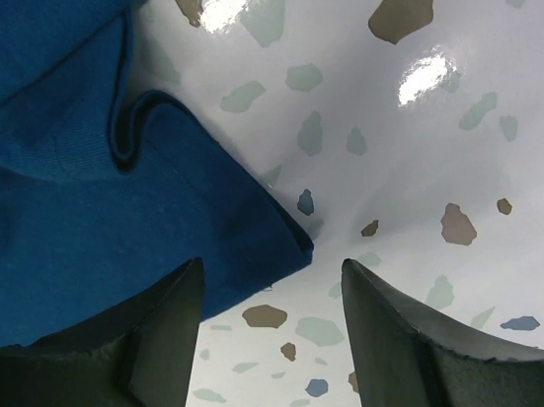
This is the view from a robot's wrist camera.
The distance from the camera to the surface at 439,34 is 11.9 centimeters.
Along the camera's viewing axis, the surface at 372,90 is 12.9 centimeters out.
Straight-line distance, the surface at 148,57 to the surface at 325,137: 6.6 centimeters.
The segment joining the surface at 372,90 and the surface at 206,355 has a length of 15.4 centimeters.
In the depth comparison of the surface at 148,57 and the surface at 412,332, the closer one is the surface at 412,332.
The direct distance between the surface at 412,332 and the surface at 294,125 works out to 8.3 centimeters.
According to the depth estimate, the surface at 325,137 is 13.8 centimeters from the camera.
